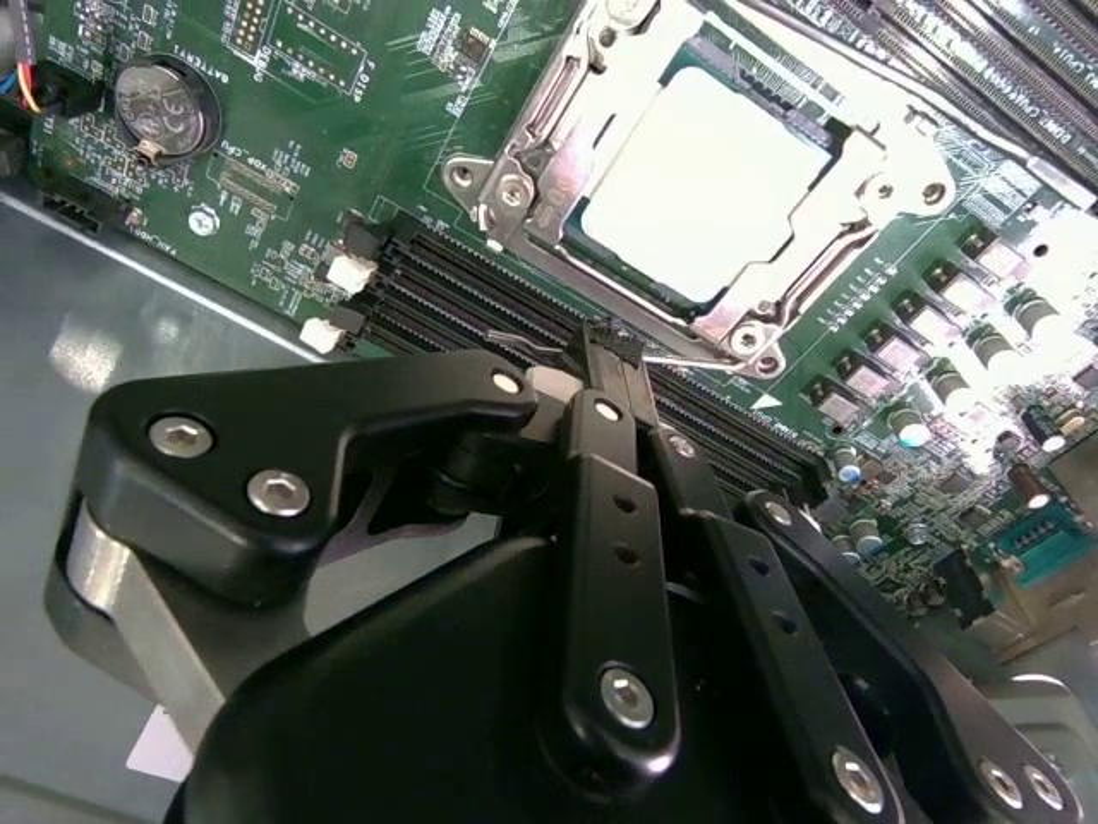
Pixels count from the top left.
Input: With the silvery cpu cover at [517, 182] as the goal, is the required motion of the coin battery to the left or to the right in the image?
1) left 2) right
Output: 2
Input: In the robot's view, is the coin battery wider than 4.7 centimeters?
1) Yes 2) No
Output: 2
